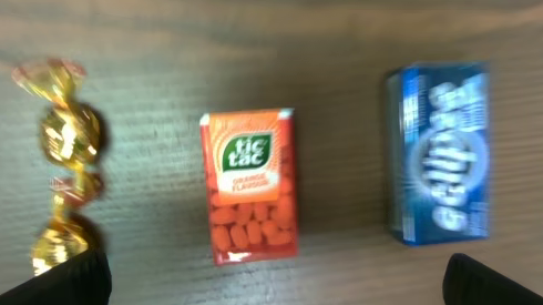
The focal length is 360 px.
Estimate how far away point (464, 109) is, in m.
0.15
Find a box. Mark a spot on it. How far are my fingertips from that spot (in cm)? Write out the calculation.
Where the fingertips would meet: at (270, 276), depth ~ 9.6 cm
Box: at (438, 91), depth ~ 15.4 cm
Forward = object depth - fingertip depth = 15.4 - 9.6 = 5.8 cm
Right of the fingertips ~ 7.2 cm
Down from the fingertips ~ -5.8 cm
Straight-line distance = sqrt(forward**2 + right**2 + down**2) = sqrt(5.8**2 + 7.2**2 + (-5.8)**2) = 10.9 cm
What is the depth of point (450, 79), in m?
0.15
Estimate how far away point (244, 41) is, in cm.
16.6
